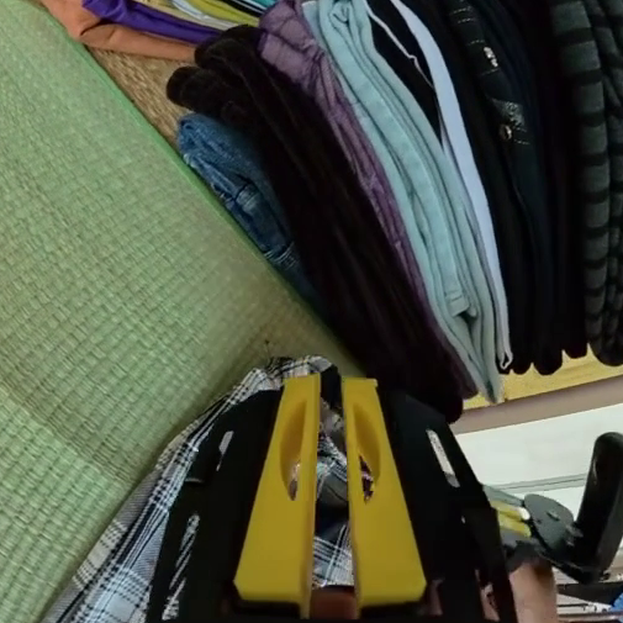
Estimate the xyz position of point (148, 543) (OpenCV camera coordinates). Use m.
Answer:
(-0.088, 0.115, 0.141)

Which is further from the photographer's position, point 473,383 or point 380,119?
point 473,383

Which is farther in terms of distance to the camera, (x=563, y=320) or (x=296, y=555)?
(x=563, y=320)

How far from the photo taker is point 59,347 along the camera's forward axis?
0.157 metres

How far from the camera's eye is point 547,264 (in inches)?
9.01

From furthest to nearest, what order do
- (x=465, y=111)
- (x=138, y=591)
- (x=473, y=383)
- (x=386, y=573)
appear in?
(x=473, y=383) > (x=465, y=111) > (x=138, y=591) > (x=386, y=573)

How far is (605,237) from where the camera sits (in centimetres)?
18.9

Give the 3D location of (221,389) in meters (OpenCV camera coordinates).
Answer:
(-0.059, 0.049, 0.218)

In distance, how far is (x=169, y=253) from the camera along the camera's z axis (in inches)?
9.03

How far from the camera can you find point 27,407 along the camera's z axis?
0.134 m

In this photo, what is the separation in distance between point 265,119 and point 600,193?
0.741 feet

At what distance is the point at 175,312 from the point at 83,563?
0.156 metres

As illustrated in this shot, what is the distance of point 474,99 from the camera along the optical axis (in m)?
0.195

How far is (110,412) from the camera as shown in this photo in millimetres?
163

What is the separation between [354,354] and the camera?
0.326m

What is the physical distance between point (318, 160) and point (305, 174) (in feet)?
0.045

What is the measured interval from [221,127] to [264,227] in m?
0.086

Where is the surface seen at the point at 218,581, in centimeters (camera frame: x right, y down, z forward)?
(-2.0, 5.2, 5.2)

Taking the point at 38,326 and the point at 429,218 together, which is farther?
the point at 429,218

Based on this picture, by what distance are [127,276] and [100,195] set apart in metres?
0.063

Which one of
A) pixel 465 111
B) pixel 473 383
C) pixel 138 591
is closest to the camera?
pixel 138 591

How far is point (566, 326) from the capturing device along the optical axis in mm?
256

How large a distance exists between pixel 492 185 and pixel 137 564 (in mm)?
323
